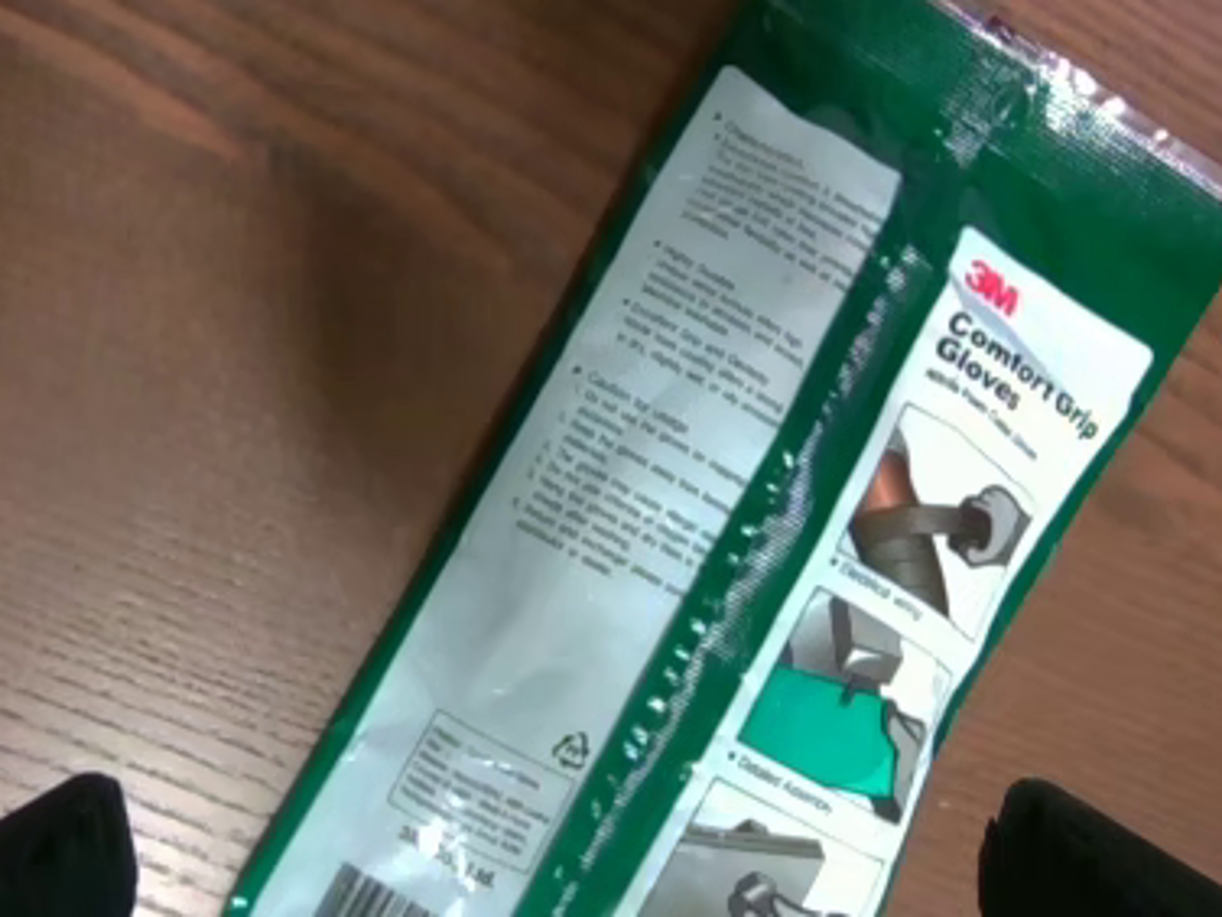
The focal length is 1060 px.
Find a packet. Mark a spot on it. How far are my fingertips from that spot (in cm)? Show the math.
Where the fingertips would meet: pixel (540, 837), depth: about 9.5 cm
Packet: pixel (914, 255), depth: about 24.3 cm
Ahead = object depth - fingertip depth = 24.3 - 9.5 = 14.8 cm
Right of the fingertips: about 8.5 cm
Down from the fingertips: about -8.2 cm
Straight-line distance = sqrt(ahead^2 + right^2 + down^2) = sqrt(14.8^2 + 8.5^2 + (-8.2)^2) = 18.9 cm
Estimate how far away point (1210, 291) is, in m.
0.260
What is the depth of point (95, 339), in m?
0.224
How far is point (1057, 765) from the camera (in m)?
0.269
